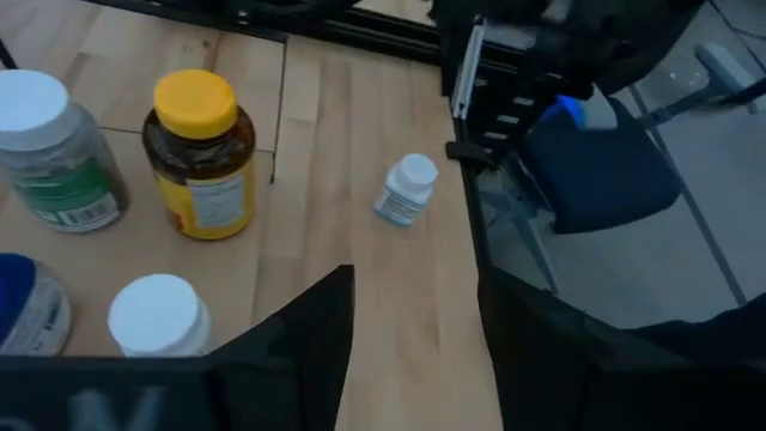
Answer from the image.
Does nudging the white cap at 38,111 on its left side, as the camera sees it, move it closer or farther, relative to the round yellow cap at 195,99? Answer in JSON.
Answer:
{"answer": "closer"}
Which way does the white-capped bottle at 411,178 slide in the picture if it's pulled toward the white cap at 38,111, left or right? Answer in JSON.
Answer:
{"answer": "left"}
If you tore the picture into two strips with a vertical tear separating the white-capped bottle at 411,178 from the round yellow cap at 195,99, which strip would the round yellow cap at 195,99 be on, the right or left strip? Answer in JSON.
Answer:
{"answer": "left"}
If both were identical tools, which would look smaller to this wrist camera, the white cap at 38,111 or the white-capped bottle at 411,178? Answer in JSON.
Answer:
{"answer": "the white-capped bottle"}
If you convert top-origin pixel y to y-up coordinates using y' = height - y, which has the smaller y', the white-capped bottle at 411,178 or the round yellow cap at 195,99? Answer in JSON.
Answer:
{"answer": "the white-capped bottle"}
